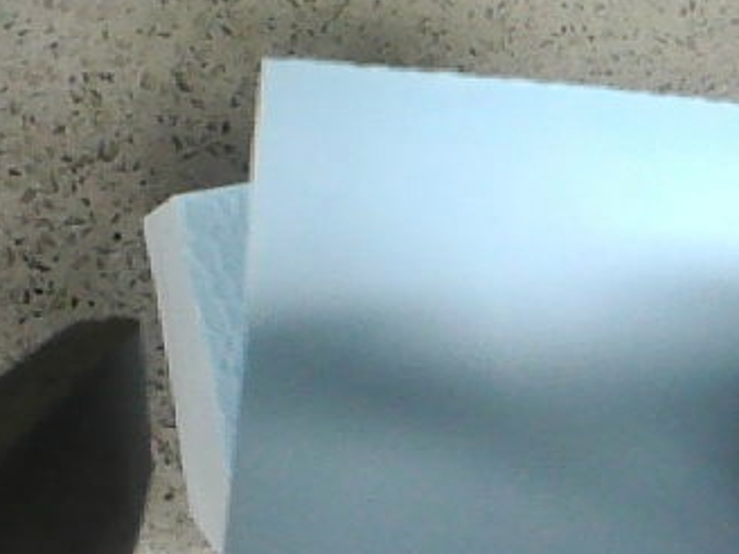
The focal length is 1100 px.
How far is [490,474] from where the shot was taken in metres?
0.11

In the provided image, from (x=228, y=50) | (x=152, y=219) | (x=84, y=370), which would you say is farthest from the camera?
(x=228, y=50)

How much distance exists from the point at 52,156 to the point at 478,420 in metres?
0.14

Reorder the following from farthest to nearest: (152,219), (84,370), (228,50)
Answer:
(228,50) > (152,219) > (84,370)

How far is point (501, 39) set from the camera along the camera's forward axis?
25.2cm

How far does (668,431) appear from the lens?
110mm

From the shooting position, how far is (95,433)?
101 mm

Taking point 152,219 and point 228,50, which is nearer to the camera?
point 152,219

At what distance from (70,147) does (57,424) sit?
0.464ft

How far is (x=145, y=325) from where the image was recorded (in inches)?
8.96

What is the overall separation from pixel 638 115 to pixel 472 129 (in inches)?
0.70

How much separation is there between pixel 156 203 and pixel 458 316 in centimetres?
13.2

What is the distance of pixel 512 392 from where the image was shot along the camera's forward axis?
0.359ft

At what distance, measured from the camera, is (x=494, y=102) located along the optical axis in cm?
10.9

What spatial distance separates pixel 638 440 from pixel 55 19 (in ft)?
0.53

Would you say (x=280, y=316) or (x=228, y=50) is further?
(x=228, y=50)

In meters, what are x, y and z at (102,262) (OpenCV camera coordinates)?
(-0.053, -0.003, 0.226)

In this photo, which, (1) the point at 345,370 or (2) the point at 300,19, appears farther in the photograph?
(2) the point at 300,19

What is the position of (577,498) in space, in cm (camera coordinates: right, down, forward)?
(2.0, 2.1, 11.0)

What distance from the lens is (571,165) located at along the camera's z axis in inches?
4.33

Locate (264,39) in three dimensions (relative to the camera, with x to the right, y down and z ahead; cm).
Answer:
(-2.3, -5.1, 23.6)

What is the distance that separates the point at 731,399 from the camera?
11.1 cm
